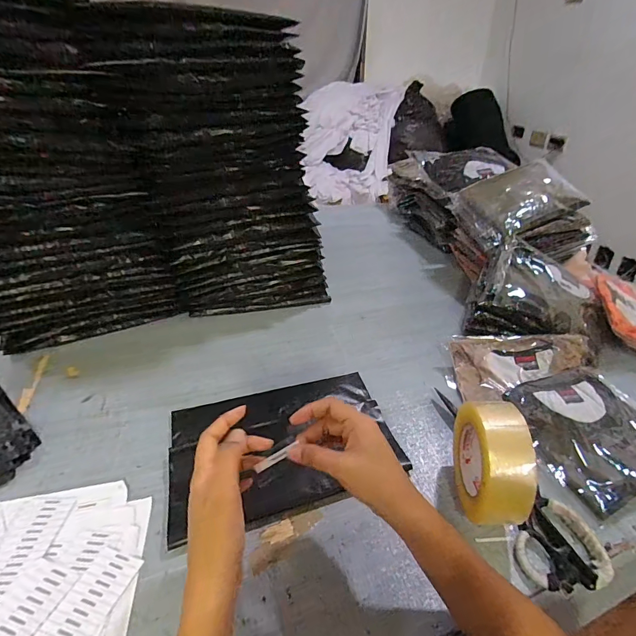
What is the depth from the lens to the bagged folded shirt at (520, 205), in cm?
87.9
